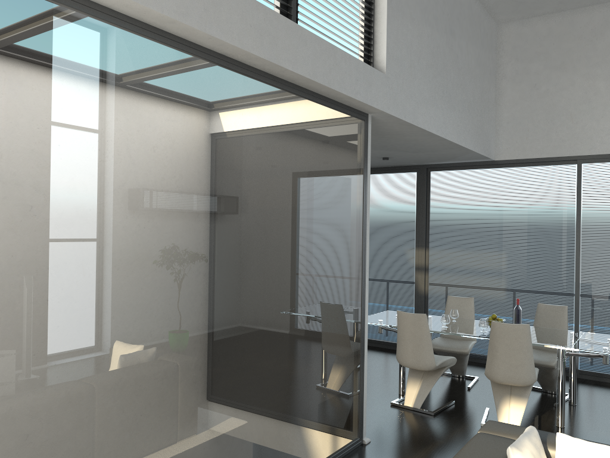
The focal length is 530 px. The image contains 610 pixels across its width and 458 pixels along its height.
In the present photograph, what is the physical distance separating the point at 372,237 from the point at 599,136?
3255 mm

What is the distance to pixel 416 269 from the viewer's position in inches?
300

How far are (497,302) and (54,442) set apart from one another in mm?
6017

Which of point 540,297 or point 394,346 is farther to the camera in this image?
point 394,346

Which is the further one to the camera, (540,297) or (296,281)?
(540,297)

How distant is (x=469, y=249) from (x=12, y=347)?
20.3ft

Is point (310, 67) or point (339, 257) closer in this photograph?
point (310, 67)

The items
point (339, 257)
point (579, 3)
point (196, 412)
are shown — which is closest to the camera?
point (196, 412)

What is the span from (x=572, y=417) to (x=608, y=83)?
3878 millimetres

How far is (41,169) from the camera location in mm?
2076

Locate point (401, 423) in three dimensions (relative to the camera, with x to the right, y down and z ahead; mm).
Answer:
(879, 1765, 4794)

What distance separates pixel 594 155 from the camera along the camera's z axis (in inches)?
250

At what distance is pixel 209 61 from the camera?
2.83m

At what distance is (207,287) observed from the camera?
284cm

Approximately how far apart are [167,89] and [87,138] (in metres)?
0.53

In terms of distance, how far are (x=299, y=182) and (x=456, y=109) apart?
9.40 ft

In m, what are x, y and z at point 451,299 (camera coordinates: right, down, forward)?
(1.80, 0.86, 6.46)

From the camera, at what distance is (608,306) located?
6250 mm

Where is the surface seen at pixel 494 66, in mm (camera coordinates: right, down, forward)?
(2469, -2119, 6896)

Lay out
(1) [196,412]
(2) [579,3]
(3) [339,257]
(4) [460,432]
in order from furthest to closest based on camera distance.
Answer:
1. (2) [579,3]
2. (4) [460,432]
3. (3) [339,257]
4. (1) [196,412]

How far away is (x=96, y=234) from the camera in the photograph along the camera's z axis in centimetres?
228

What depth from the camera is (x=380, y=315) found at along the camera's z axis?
20.6ft

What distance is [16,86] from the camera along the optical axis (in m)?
1.99
